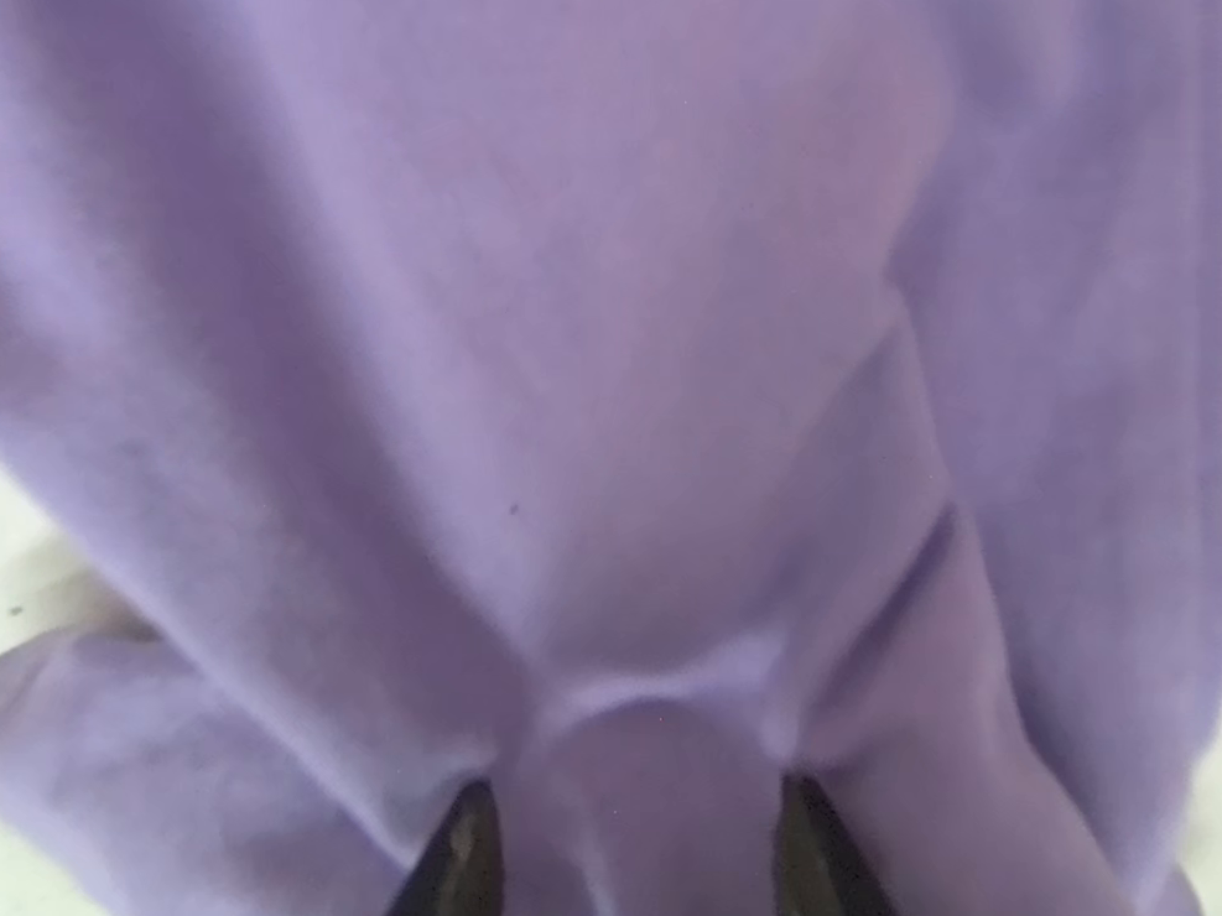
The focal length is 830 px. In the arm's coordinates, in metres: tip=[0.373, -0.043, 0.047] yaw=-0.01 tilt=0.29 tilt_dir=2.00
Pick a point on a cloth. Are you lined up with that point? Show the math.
Cloth: pixel (502, 81)
Spot straight below the gripper: (639, 751)
Offset right in the image ≈ -0.017 m
Offset up in the image ≈ 0.077 m
Image right, in the arm's axes = (cos(yaw), sin(yaw)) = (cos(-0.01), sin(-0.01)) = (1.000, -0.010)
Image up, in the arm's axes = (-sin(yaw), cos(yaw)) = (0.010, 1.000)
Move = offset right * image right + offset up * image up = -0.017 * (1.000, -0.010) + 0.077 * (0.010, 1.000) = (-0.016, 0.077) m
New position = tip + move = (0.373, -0.043) + (-0.016, 0.077) = (0.357, 0.034) m
Distance to move = sqrt((-0.016)^2 + 0.077^2) = 0.079 m
Lined up (within 0.02 m)? 0.079 >= 0.02, so no
